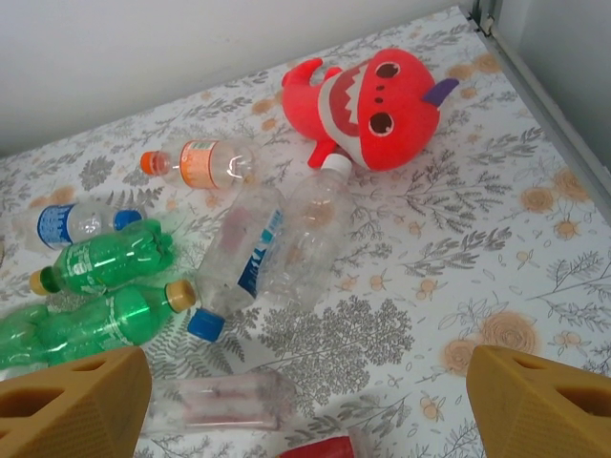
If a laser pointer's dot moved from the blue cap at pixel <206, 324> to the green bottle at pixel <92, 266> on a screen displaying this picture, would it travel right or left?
left
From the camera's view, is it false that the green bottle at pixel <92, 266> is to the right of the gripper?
yes
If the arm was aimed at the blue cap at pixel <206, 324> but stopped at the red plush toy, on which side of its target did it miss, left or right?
right
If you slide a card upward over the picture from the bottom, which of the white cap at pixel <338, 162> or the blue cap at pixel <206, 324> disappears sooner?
the blue cap
